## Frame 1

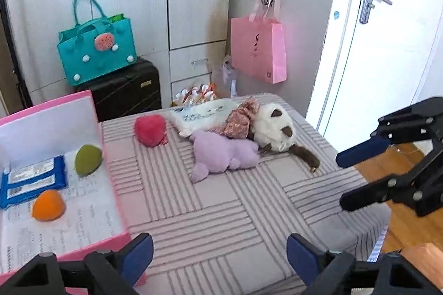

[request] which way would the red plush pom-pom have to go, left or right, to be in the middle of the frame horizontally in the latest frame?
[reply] right
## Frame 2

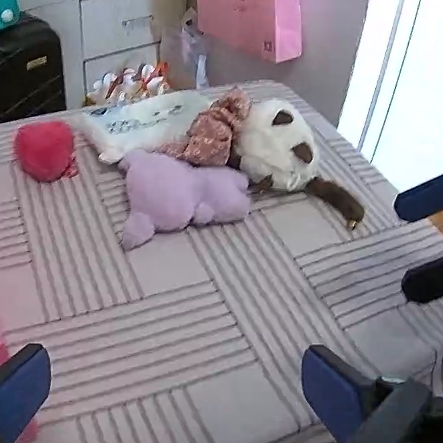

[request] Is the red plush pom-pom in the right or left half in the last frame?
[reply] left
